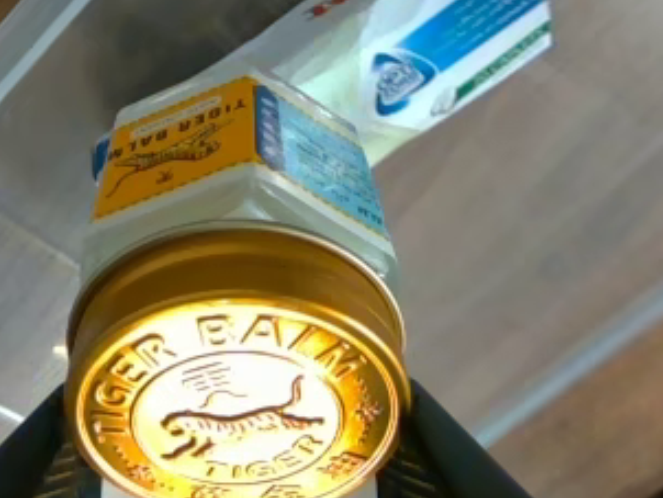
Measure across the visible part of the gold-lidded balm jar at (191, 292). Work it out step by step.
Physical size: about 3.6 cm
Edges: (82, 292), (389, 292)
Size in pixels = 389 - 82 = 307 px
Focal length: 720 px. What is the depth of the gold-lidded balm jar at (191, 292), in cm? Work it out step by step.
Depth = focal length * physical size / size in pixels = 720 * 3.6 / 307 = 8.4 cm
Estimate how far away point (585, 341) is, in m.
0.298
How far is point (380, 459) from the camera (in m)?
0.083
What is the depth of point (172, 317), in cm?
7.4
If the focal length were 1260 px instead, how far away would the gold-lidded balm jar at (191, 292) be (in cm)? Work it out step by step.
Depth = focal length * physical size / size in pixels = 1260 * 3.6 / 307 = 14.8 cm
